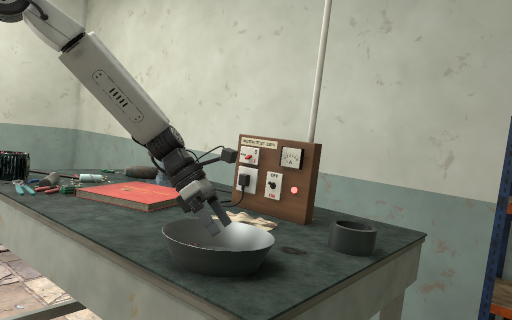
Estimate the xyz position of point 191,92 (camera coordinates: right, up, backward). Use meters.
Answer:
(-0.582, 0.609, -3.395)

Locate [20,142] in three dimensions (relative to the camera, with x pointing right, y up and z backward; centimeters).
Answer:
(-262.2, 19.5, -419.0)

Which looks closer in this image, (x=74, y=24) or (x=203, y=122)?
(x=74, y=24)

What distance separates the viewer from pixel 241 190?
4.176 ft

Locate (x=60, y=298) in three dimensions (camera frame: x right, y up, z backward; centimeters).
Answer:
(-115.7, -82.0, -222.7)

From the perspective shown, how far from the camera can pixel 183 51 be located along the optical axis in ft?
11.39

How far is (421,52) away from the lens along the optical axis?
7.197 ft

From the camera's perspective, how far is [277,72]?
281.9 cm

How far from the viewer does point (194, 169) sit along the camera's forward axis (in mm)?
702

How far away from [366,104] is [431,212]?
75.8 cm

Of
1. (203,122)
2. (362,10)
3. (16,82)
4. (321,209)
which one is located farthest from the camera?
(16,82)

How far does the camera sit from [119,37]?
4124 millimetres

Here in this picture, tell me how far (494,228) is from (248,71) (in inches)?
79.79

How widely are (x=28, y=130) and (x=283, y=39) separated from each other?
3170 millimetres

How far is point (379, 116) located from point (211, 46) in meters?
1.63

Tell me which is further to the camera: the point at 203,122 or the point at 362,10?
the point at 203,122

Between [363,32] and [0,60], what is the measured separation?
369.7 centimetres

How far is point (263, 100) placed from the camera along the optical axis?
113.94 inches

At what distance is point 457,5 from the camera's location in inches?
81.99

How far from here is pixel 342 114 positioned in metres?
2.49

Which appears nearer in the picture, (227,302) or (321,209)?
(227,302)

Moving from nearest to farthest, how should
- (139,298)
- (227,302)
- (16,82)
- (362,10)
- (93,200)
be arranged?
(227,302), (139,298), (93,200), (362,10), (16,82)

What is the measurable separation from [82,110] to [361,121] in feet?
11.66
